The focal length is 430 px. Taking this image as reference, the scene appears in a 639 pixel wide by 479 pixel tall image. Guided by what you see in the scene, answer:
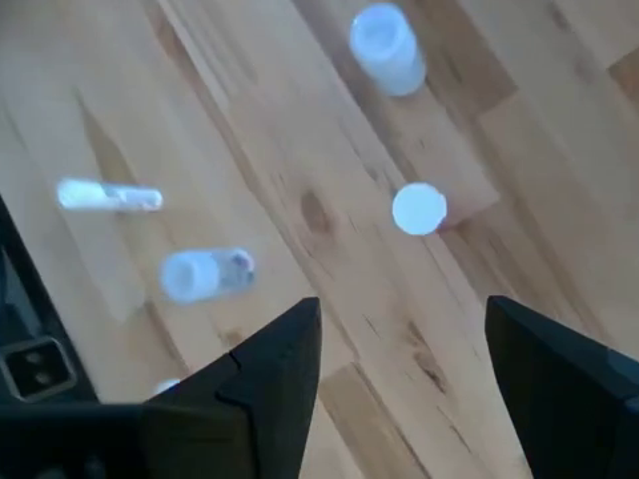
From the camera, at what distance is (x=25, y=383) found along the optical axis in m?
0.358

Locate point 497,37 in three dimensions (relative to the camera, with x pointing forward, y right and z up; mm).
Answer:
(252, 109, 124)

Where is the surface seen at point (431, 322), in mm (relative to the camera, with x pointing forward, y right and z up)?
(274, 73, -54)

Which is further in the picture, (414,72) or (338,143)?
(338,143)

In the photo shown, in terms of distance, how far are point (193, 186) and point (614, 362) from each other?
31.6cm

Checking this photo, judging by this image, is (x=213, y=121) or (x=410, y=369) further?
(x=213, y=121)

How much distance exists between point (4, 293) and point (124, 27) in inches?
9.75

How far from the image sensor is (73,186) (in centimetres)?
29.1

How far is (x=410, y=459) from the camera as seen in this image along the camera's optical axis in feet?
0.926

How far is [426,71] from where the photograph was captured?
26.7 centimetres

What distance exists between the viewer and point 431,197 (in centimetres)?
21.1

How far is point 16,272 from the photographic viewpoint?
1.340ft

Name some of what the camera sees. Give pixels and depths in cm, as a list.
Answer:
- tiny white medicine bottles (381,48): 22.0 cm

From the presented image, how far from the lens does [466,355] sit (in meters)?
0.266

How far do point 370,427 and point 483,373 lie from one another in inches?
3.43

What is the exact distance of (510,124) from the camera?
0.823ft

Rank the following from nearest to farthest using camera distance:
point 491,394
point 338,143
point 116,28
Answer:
1. point 491,394
2. point 338,143
3. point 116,28

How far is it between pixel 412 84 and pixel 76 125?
0.941ft
